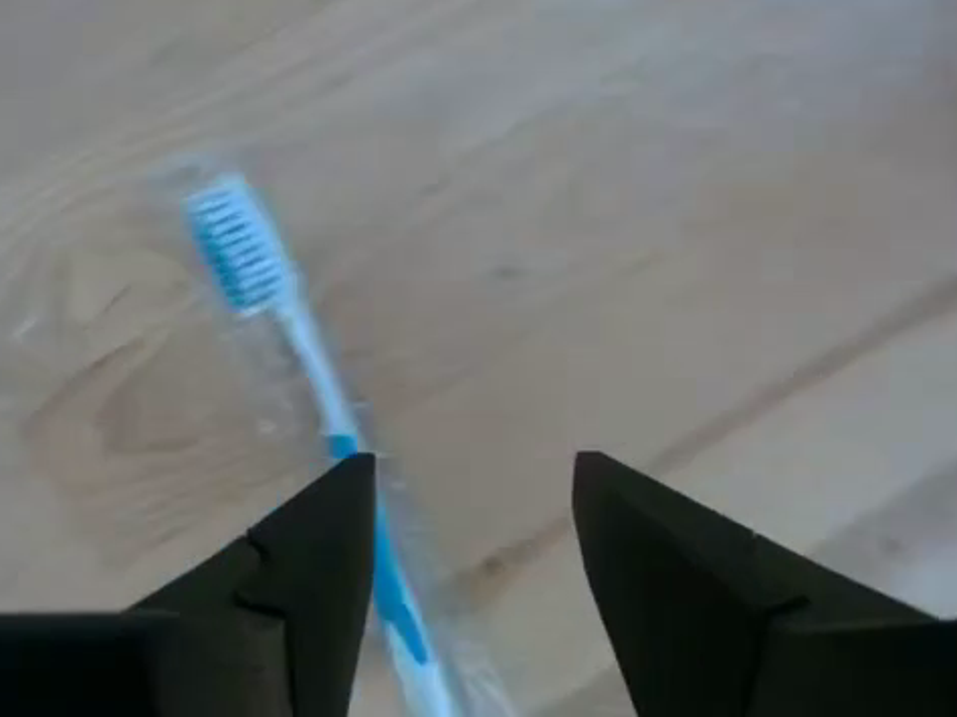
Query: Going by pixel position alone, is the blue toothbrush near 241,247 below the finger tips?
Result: no
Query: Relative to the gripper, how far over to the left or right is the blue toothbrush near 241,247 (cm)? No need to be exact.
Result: left 5 cm
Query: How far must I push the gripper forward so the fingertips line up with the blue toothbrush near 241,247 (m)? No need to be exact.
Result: 0.06 m
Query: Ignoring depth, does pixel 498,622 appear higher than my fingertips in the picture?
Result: no
